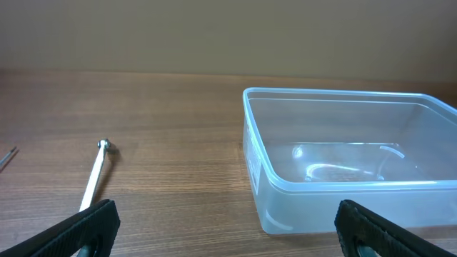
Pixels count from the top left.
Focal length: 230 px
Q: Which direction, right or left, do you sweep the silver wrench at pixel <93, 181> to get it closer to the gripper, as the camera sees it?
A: right
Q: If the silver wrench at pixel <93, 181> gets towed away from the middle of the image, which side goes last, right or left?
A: right
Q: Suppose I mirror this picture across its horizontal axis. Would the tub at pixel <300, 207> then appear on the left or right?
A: right
